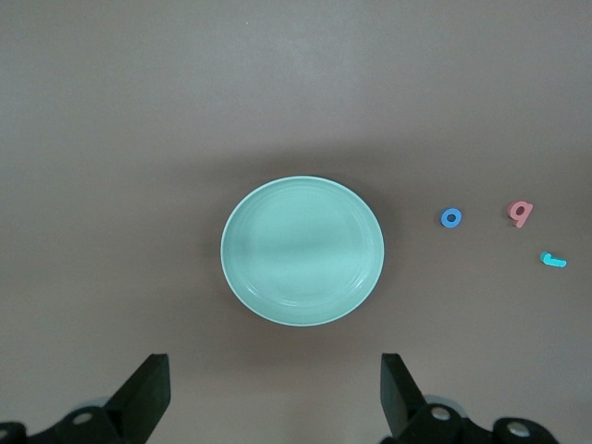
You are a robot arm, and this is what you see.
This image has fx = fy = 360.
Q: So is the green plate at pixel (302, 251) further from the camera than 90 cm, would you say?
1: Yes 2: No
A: 2
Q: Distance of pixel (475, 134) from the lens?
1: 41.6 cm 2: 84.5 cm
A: 1
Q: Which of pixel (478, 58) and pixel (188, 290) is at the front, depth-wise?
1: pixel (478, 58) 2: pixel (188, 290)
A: 1
